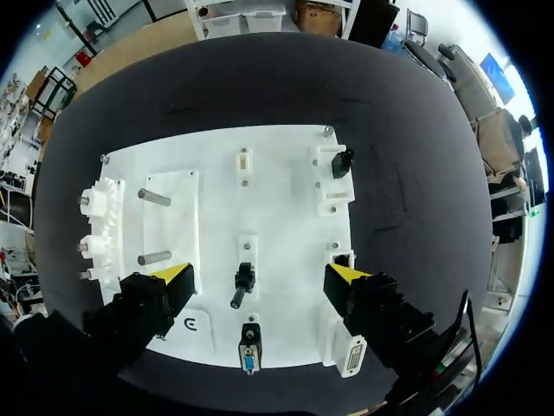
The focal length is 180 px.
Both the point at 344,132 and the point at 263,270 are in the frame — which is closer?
the point at 263,270

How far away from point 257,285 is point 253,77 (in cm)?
23.7

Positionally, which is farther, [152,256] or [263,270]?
[263,270]

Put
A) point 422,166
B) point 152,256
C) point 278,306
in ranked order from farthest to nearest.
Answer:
1. point 422,166
2. point 278,306
3. point 152,256

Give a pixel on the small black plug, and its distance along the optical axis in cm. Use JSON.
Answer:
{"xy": [243, 281], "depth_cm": 11.2}

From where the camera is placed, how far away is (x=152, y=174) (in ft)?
0.527

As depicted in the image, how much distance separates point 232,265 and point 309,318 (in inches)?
3.51

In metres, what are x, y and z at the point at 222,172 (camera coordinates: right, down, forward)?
(-0.041, -0.028, 0.166)

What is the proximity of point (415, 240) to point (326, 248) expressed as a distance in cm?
12.2

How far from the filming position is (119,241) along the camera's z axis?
0.151 m

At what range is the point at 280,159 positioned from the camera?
0.167 m

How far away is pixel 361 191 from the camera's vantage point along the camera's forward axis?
0.170m

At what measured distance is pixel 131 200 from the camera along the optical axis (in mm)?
161

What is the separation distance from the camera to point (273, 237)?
6.17 inches

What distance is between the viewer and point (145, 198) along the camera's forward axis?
11.8 cm

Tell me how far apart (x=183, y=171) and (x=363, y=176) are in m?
0.182

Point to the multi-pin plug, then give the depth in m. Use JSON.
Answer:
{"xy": [249, 349], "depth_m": 0.102}

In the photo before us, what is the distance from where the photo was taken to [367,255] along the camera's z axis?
16.0 centimetres

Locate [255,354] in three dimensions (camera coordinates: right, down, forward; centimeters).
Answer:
(-0.8, 11.2, 10.1)
